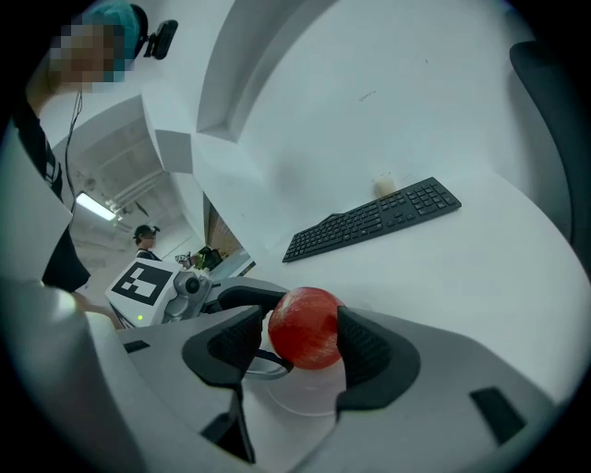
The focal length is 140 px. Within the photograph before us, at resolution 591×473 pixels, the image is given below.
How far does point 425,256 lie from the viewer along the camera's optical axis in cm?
16.1

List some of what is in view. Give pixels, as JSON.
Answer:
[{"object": "small white plate", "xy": [301, 397]}, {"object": "apple", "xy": [308, 327]}]

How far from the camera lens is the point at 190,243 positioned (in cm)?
441.1

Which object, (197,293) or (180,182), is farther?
(180,182)

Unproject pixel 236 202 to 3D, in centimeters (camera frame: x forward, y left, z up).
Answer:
(62.7, 29.0, 16.6)

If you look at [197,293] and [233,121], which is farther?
[233,121]

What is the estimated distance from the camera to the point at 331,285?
245mm

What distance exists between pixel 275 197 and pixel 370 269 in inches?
24.43

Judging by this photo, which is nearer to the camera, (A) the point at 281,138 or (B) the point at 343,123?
(B) the point at 343,123

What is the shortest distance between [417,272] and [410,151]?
0.31 meters

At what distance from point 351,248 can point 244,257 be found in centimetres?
111.7

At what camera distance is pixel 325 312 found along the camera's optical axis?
9.5cm

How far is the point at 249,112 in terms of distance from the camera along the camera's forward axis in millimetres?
468

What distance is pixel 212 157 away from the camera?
57.1 cm

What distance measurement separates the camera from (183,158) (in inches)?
26.14

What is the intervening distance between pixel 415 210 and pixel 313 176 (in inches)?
14.69

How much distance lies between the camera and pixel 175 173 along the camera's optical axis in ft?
5.47

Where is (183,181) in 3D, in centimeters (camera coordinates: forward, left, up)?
(154.4, 158.2, 77.5)
